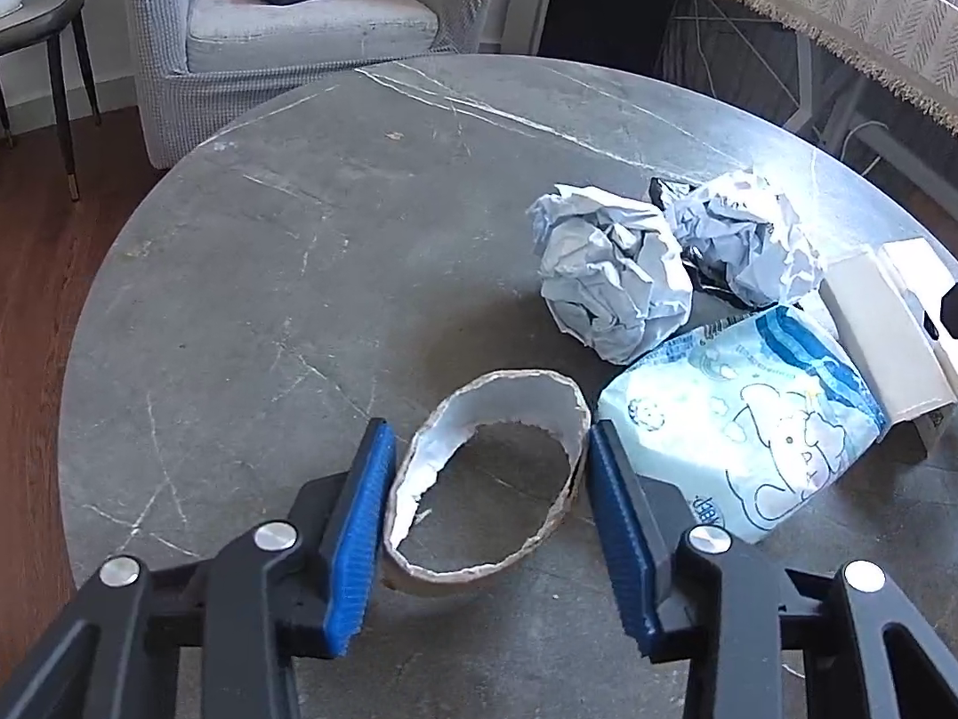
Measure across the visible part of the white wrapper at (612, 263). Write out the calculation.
Physical span ≈ 4.1 cm
Edges: (544, 298), (671, 235)
Span in pixels = √((671 − 544)² + (298 − 235)²) = 142 px
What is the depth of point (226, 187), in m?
0.21
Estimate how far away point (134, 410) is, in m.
0.13
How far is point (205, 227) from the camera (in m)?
0.19
